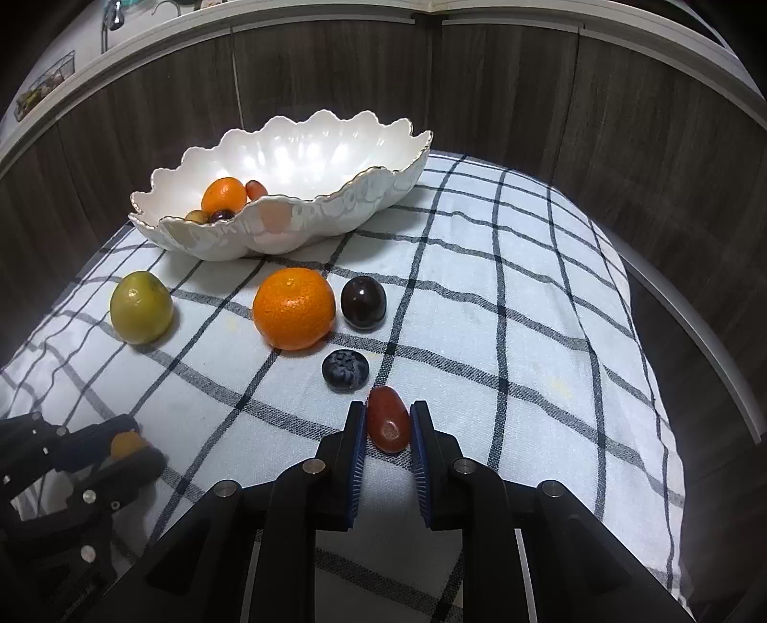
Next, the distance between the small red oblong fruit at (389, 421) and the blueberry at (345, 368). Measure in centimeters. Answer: 3.3
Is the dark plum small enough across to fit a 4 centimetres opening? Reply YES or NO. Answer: YES
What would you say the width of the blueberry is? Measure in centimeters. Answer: 2.2
